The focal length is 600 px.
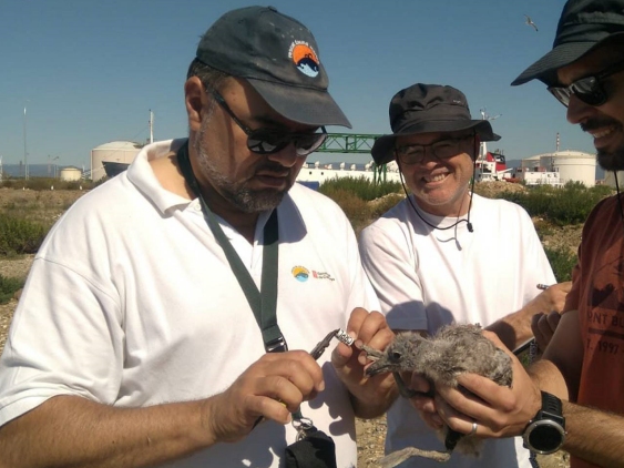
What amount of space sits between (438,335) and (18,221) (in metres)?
22.6

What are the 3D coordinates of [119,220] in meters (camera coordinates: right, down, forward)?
(-0.68, -0.05, 2.21)

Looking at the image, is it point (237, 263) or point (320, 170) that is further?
point (320, 170)

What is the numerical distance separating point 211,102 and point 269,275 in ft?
2.38

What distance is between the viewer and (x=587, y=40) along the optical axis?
203 cm

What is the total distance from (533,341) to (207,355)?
1.85m

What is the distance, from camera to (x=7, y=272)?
52.1 feet

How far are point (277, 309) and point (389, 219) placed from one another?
148 cm

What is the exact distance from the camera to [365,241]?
12.0 ft

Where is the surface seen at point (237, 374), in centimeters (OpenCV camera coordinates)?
(-27, 51, 222)

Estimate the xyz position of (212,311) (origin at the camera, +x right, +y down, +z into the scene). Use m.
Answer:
(-0.35, 0.28, 2.19)

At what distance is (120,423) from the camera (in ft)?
6.35

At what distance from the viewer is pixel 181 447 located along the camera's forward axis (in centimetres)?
194

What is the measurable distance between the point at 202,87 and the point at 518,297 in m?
2.21

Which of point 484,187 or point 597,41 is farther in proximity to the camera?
point 484,187

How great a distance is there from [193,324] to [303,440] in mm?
571

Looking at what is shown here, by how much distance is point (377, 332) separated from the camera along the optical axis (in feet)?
7.77

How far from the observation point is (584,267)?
2.51m

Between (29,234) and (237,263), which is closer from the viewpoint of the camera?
(237,263)

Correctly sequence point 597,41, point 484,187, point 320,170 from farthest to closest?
point 320,170 → point 484,187 → point 597,41

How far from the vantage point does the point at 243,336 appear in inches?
88.2

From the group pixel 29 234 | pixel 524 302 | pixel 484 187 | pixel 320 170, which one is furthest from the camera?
pixel 320 170

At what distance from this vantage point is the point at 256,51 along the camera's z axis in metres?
2.29
